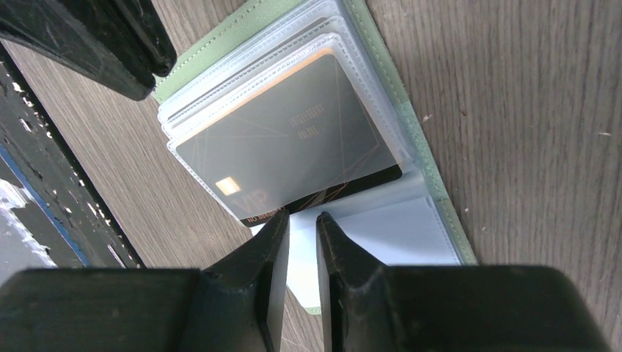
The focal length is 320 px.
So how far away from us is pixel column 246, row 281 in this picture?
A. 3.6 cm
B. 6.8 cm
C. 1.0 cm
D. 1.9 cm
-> B
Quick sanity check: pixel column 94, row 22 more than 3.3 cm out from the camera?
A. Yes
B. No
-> A
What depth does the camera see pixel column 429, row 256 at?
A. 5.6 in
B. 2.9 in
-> A
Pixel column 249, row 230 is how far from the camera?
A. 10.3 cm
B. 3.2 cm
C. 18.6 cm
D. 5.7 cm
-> C
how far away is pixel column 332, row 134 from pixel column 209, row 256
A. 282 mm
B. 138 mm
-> B
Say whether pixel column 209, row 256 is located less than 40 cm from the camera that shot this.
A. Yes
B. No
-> A
